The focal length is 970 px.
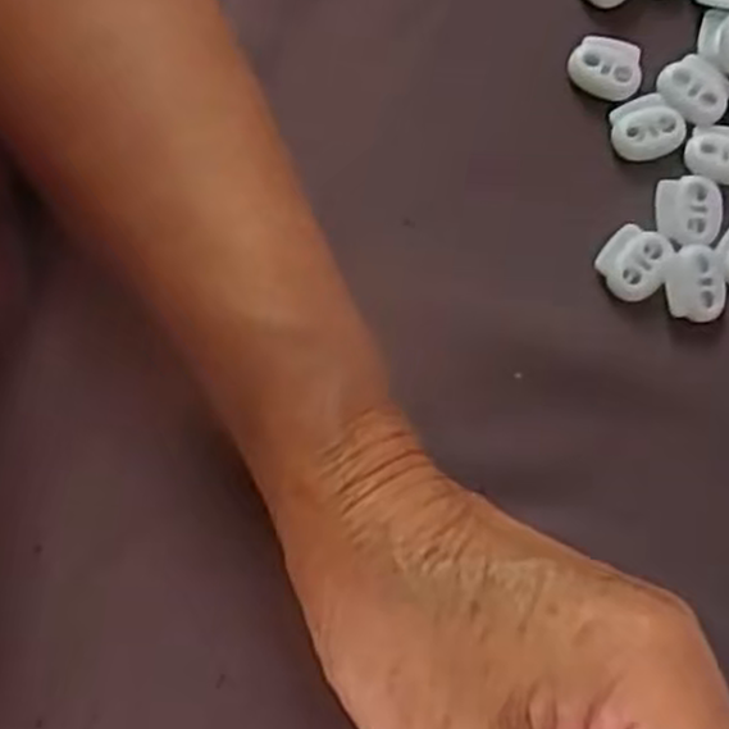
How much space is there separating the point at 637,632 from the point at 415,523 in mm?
49

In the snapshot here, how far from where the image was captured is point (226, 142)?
0.24 meters

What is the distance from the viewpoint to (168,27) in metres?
0.25

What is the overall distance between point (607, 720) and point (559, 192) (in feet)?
0.52

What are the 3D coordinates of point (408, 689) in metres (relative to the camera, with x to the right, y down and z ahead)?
(0.009, 0.066, 0.200)

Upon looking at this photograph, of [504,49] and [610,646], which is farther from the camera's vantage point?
[504,49]

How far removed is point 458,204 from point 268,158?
0.234ft

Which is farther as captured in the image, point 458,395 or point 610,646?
point 458,395

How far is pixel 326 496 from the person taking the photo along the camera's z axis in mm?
215

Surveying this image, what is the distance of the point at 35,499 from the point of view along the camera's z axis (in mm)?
276

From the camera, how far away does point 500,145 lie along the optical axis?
299 millimetres

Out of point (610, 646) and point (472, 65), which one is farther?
point (472, 65)

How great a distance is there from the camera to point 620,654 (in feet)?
0.63

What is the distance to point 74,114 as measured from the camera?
0.24 m

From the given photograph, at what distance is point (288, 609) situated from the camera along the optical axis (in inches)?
10.46

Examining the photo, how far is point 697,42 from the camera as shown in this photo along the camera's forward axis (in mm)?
303

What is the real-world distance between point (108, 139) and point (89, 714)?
0.497 ft

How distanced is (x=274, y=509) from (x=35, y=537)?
0.287 feet

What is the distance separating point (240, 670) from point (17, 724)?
0.06m

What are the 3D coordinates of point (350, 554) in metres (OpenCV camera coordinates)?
(-0.003, 0.040, 0.210)

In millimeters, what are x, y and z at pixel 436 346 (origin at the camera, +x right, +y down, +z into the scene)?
(21, -6, 282)
